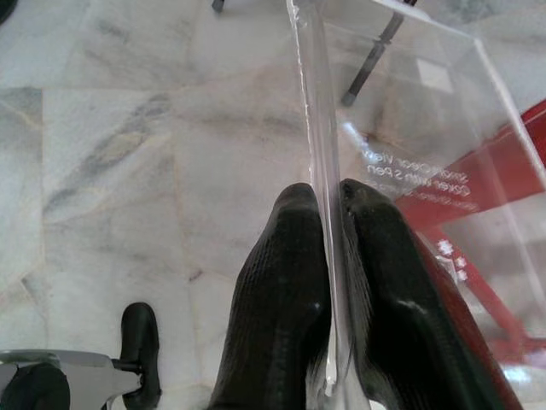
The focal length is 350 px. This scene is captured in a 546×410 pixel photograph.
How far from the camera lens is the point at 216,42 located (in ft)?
2.77

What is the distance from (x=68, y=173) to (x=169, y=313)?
15.98 inches

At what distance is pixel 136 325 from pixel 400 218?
69.4 centimetres

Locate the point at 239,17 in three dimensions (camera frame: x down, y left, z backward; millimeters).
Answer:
(-461, 86, -857)

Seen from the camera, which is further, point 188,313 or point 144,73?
point 144,73

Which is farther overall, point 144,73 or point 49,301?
point 144,73

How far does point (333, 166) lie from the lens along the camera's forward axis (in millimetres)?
100

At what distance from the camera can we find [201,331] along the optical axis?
66.7 cm

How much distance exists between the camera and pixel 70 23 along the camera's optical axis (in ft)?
2.99

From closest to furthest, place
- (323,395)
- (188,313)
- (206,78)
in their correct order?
(323,395) < (188,313) < (206,78)

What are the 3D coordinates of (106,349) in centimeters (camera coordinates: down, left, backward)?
(29.0, 33.0, -67.8)

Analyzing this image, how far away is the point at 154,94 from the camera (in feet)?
2.70

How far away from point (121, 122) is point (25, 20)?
17.75 inches

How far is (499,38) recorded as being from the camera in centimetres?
82.7

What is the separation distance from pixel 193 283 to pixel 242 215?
0.550ft

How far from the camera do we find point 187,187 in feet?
2.45

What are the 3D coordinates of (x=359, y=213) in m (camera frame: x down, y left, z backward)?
(0.002, -0.018, -0.072)

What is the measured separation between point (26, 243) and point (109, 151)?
271 millimetres

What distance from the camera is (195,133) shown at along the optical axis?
0.78 meters

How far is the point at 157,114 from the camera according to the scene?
2.645 ft

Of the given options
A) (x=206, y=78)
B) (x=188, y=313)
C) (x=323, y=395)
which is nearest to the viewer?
(x=323, y=395)

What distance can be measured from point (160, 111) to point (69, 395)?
605mm

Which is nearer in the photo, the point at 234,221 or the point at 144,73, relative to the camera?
the point at 234,221
